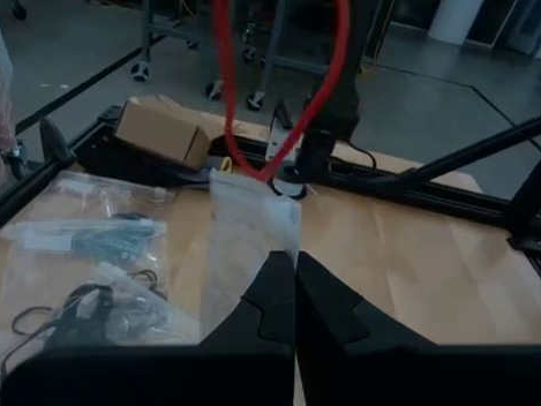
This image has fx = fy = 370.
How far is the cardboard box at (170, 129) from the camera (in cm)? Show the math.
Real span ~ 12.2 cm
Endpoints: (123, 110), (209, 145)
Span in the image = sqrt((209 - 123)**2 + (145 - 110)**2) = 93 px
Depth = focal length * real span / span in the image = 370 * 12.2 / 93 = 48.5 cm
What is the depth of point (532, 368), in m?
0.04
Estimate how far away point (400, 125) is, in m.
3.05
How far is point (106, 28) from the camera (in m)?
3.66
